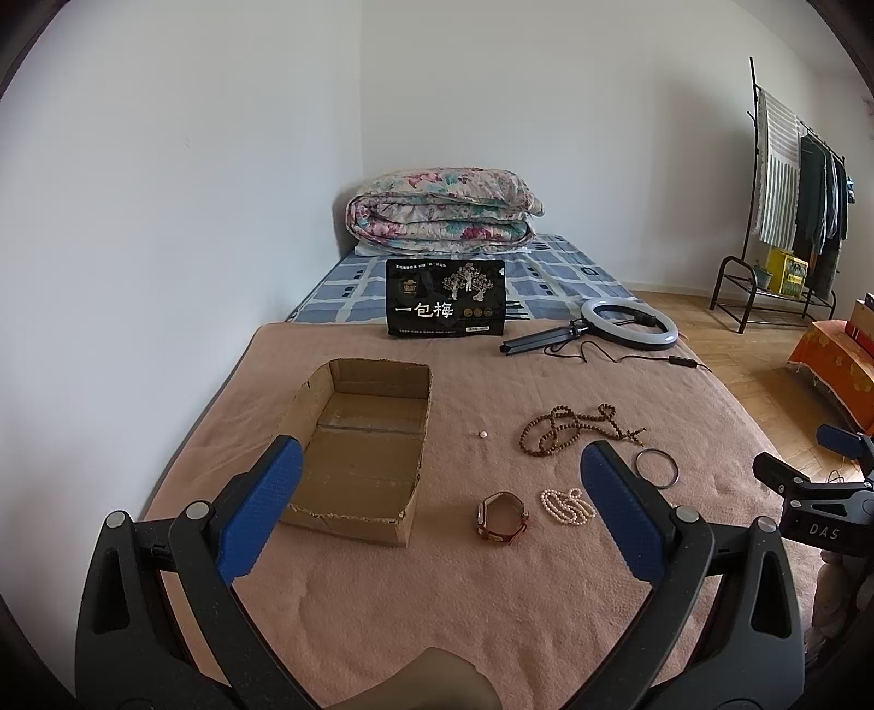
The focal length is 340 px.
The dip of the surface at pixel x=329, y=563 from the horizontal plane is 0 degrees.
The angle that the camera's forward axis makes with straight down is 57 degrees.
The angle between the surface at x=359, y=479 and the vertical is 90 degrees.
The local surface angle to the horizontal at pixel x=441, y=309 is 67 degrees.
